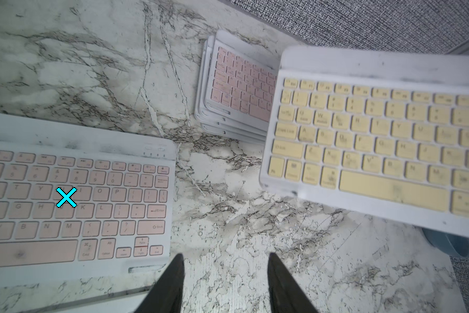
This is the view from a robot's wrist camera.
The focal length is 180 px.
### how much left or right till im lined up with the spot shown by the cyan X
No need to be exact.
Left 16 cm

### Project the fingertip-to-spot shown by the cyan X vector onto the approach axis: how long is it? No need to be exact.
8 cm

